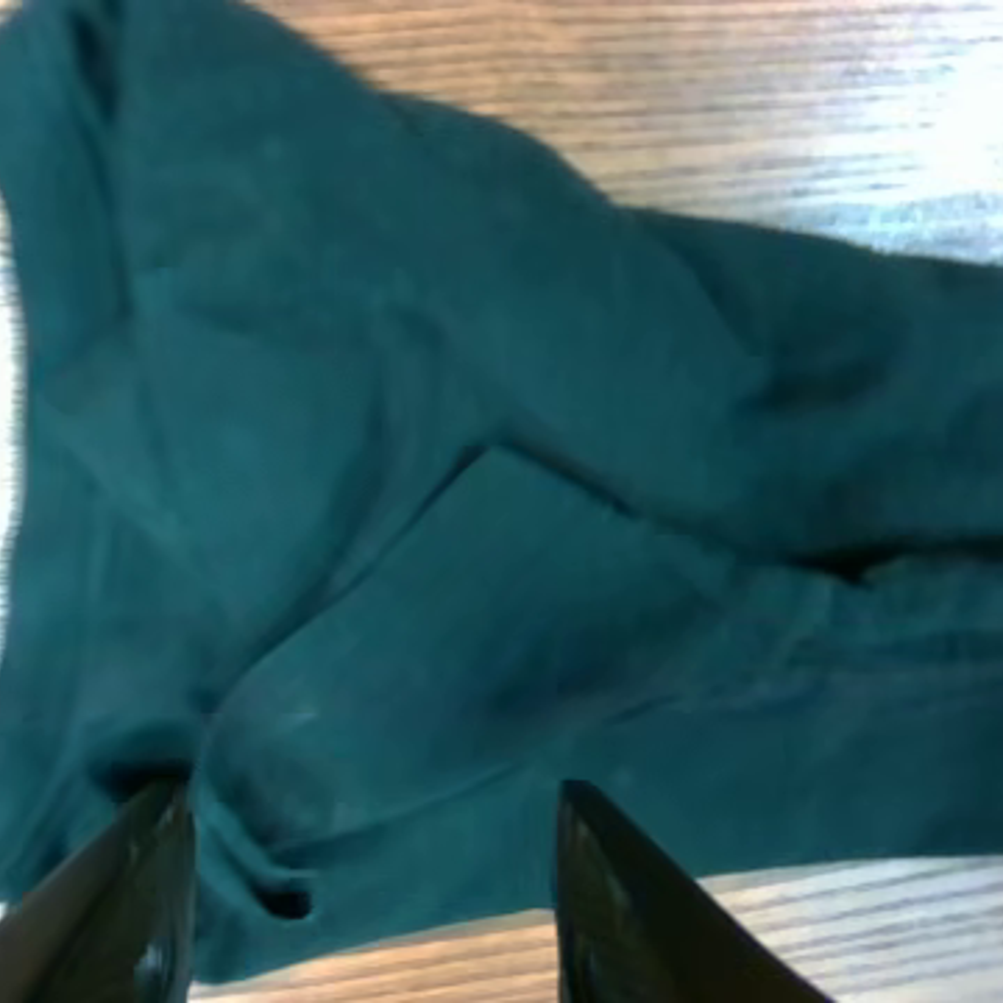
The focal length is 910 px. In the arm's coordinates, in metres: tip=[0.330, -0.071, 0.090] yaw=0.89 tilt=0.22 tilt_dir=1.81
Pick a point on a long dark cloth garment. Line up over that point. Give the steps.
Long dark cloth garment: at (550, 486)
Going straight down, the gripper lands at: (310, 532)
Offset right in the image ~ 0.051 m
Offset up in the image ~ 0.010 m
Image right, in the arm's axes = (cos(yaw), sin(yaw)) = (cos(0.89), sin(0.89)) = (0.629, 0.777)
Image up, in the arm's axes = (-sin(yaw), cos(yaw)) = (-0.777, 0.629)
Move = offset right * image right + offset up * image up = 0.051 * (0.629, 0.777) + 0.010 * (-0.777, 0.629) = (0.024, 0.046) m
New position = tip + move = (0.330, -0.071) + (0.024, 0.046) = (0.354, -0.025) m
Length of the move = sqrt(0.024**2 + 0.046**2) = 0.052 m
Lined up before the move (within 0.02 m)? 0.052 >= 0.02, so no
